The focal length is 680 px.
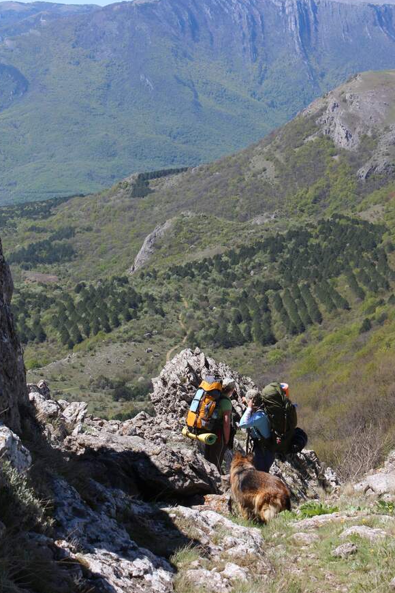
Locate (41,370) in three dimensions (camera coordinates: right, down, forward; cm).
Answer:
(-1651, 783, 7168)

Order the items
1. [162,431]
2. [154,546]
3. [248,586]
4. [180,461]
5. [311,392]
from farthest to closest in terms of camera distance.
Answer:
1. [311,392]
2. [162,431]
3. [180,461]
4. [154,546]
5. [248,586]

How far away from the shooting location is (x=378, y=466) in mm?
19406

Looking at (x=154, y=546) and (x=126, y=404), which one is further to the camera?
(x=126, y=404)

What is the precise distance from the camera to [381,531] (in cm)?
748

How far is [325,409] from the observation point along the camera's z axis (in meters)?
51.1

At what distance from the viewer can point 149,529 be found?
7.88 metres

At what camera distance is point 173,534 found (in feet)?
26.3

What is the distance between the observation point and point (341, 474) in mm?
18665

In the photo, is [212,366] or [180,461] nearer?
[180,461]

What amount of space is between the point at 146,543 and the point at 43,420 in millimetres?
4335

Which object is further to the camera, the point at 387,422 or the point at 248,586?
the point at 387,422

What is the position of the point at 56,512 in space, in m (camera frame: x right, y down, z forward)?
(-1.44, 2.21, 6.91)

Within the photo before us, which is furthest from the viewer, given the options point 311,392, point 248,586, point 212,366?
point 311,392

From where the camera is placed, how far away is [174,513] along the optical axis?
8.65 meters

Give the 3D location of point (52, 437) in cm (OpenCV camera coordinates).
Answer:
(-221, 215, 1029)

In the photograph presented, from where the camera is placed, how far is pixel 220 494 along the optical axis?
10.6 m

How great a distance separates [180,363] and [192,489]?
25.2 feet

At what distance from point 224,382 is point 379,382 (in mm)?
43721

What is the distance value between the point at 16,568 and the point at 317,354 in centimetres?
7426

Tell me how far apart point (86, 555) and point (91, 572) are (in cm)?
42

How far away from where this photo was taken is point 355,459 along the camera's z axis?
866 inches

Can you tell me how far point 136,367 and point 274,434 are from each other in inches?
2474
